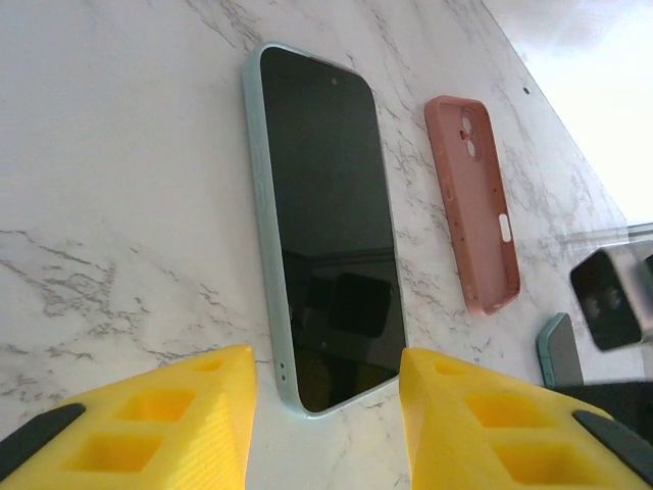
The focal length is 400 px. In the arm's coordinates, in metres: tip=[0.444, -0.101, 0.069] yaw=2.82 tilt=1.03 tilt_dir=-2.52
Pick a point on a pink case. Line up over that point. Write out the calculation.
Pink case: pixel (474, 199)
Spot straight below the gripper: (209, 359)
Error right in the image ≈ 0.195 m
Error up in the image ≈ 0.108 m
Image right, in the arm's axes = (cos(yaw), sin(yaw)) = (cos(2.82), sin(2.82)) = (-0.949, 0.316)
Image up, in the arm's axes = (-sin(yaw), cos(yaw)) = (-0.316, -0.949)
Move = error right · image right + error up · image up = 0.195 · (-0.949, 0.316) + 0.108 · (-0.316, -0.949) = (-0.219, -0.041) m
Target = tip + move = (0.444, -0.101) + (-0.219, -0.041) = (0.225, -0.142) m
Length of the move = √((-0.219)² + (-0.041)²) = 0.223 m
Lined up before moving (within 0.02 m)? 0.223 ≥ 0.02, so no
